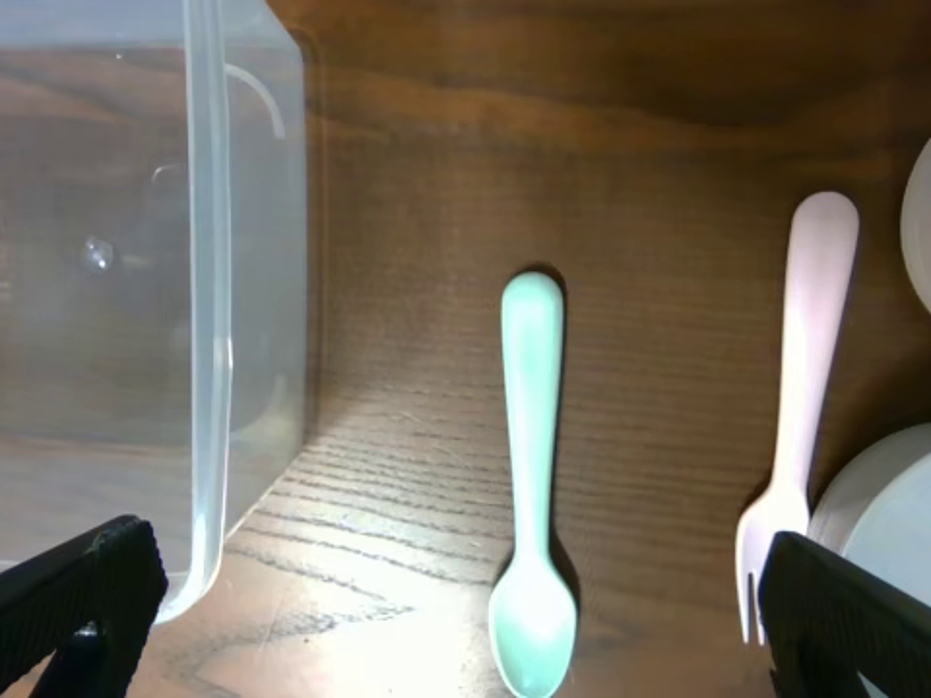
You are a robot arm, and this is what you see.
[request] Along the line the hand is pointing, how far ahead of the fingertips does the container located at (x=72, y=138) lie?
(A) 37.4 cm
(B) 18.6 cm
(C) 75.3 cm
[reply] (B) 18.6 cm
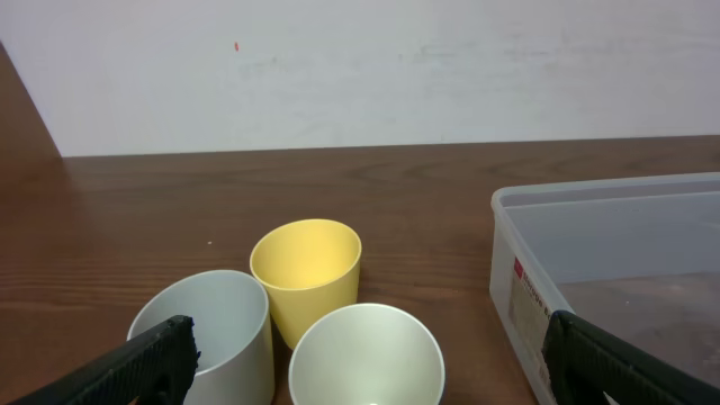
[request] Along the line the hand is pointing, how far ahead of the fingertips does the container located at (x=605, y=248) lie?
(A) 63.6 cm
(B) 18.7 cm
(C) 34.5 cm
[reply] (B) 18.7 cm
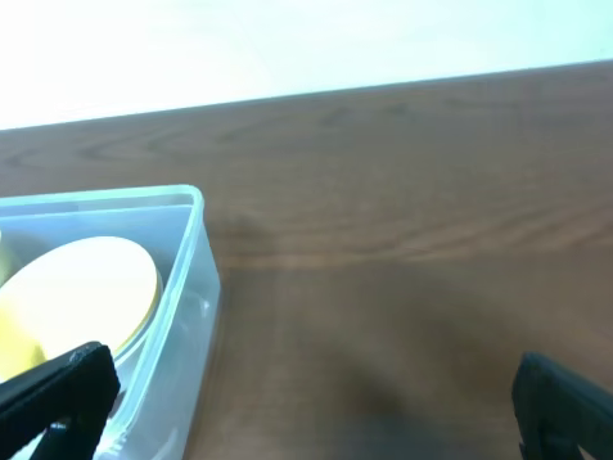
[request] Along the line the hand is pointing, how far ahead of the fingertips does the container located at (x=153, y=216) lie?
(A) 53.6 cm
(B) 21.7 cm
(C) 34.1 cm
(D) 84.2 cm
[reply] (B) 21.7 cm
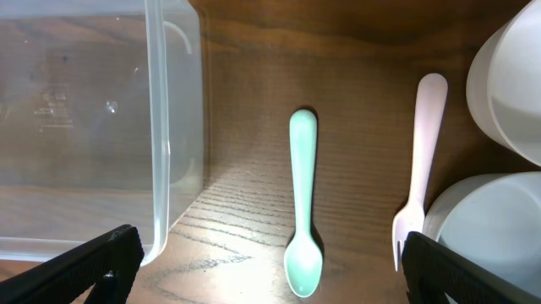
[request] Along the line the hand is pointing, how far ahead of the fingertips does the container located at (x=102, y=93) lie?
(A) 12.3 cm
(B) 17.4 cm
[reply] (B) 17.4 cm
